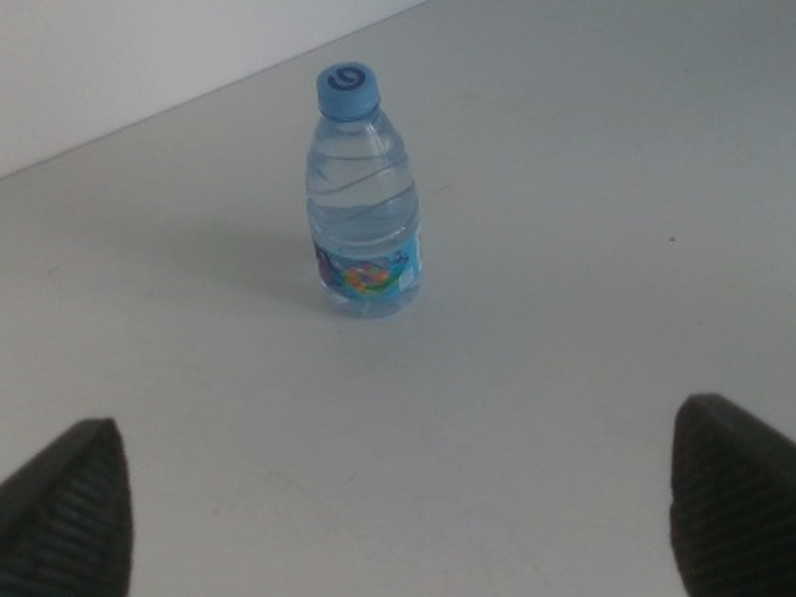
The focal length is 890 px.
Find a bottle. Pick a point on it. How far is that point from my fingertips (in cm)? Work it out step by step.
Where the fingertips would meet: pixel (410, 475), depth ≈ 11.9 cm
Bottle: pixel (360, 180), depth ≈ 47.4 cm
Forward = object depth - fingertip depth = 47.4 - 11.9 = 35.5 cm
Right of the fingertips ≈ -1.5 cm
Down from the fingertips ≈ -6.3 cm
Distance = √(forward² + right² + down²) = √(35.5² + (-1.5)² + (-6.3)²) = 36.1 cm
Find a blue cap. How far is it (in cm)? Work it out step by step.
Pixel: (346, 82)
Opposite edges: (319, 96), (375, 87)
Size in pixels = √((375 - 319)² + (96 - 87)²) = 57 px
Physical size ≈ 2.9 cm
Distance = focal length × physical size / size in pixels = 890 × 2.9 / 57 = 45.3 cm
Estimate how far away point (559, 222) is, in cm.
59.9
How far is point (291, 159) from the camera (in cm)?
67.0
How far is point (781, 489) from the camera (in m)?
0.091
